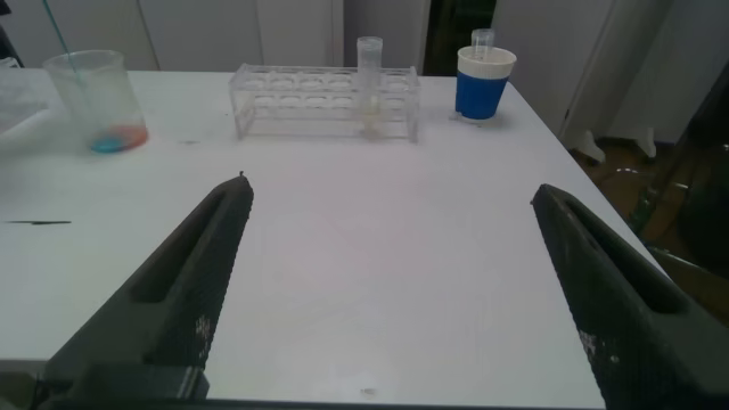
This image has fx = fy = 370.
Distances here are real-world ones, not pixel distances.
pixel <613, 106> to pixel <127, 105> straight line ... 2.024 m.
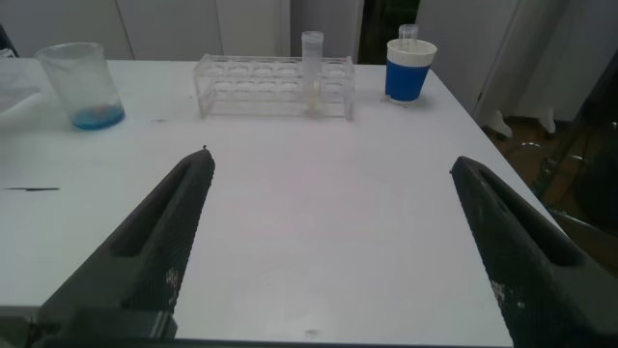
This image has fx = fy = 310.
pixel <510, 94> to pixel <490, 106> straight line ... 0.189 m.
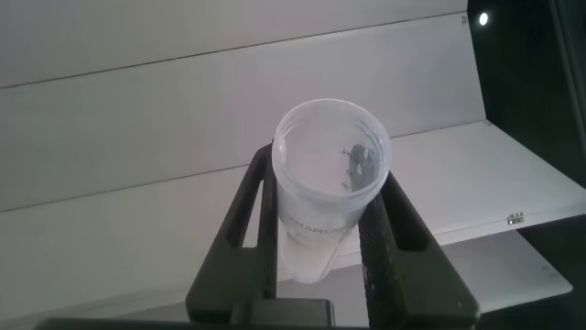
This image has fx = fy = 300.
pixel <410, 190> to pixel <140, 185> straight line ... 0.890 m.
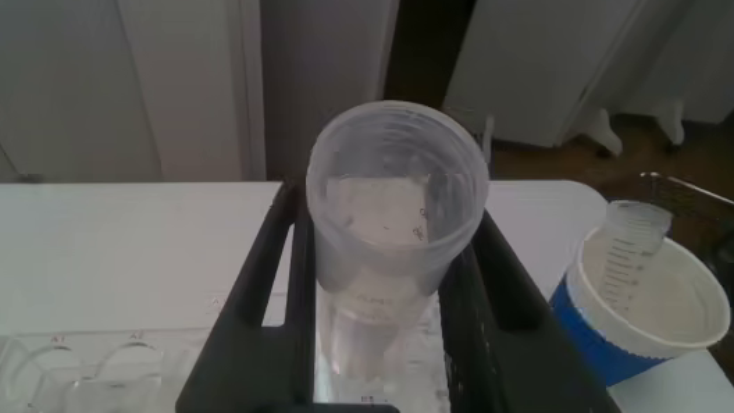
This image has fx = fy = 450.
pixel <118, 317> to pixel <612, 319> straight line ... 0.287 m.
